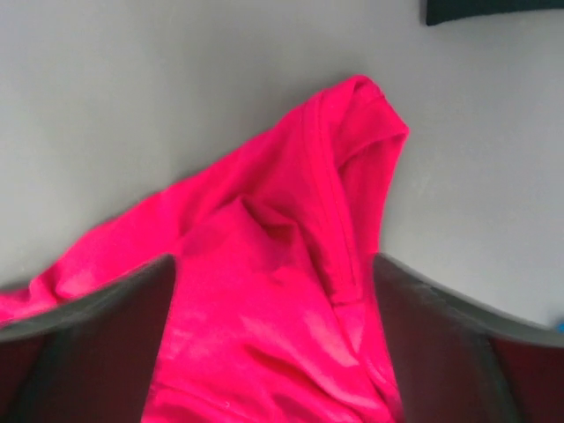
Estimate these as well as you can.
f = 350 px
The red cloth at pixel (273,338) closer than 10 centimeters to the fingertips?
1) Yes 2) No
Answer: 1
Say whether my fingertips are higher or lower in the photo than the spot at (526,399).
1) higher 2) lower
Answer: 1
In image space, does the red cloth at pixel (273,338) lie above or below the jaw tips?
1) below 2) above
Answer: 1
